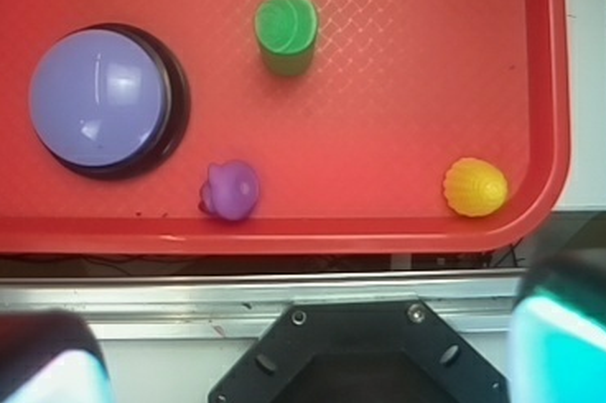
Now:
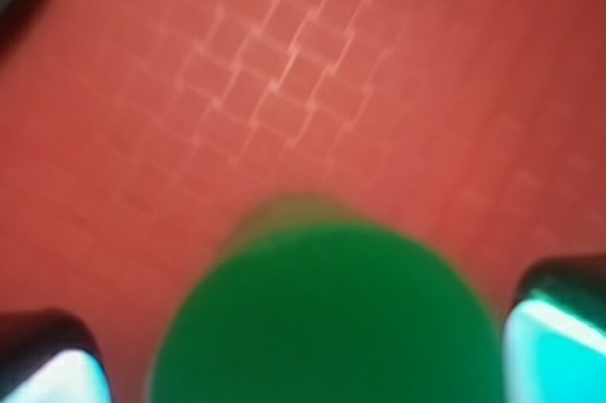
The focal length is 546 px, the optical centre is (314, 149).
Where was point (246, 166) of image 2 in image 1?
hidden
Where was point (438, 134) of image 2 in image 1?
[349, 22]
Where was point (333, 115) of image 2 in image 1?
[315, 6]
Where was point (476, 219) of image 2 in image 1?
[352, 53]
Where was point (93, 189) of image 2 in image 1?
[230, 5]
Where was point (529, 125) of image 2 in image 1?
[381, 29]
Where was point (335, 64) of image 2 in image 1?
out of view
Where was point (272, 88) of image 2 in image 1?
out of view
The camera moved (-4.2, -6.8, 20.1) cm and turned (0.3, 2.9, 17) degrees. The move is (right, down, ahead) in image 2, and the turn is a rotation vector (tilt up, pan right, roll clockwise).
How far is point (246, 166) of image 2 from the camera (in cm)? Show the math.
Match in image 1: hidden, so can't triangulate
Estimated depth ≈ 10.5 cm
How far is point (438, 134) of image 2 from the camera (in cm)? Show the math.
Match in image 1: (349, 22)
Lens distortion: small
Without the rotation = (349, 22) rotated by (-0.3, -2.9, -17) degrees = (284, 24)
Shift in x = 284 − 438 = -154 px
Pixels from centre = 284 − 314 = -30 px
Depth = (focal length × move right − pixels from centre × move ahead) / shift = (546 × (-4.2) − (-30) × 20.1) / (-154) = (-2293.2 − (-603)) / (-154) = -1690.2 / (-154) = 11.0 cm
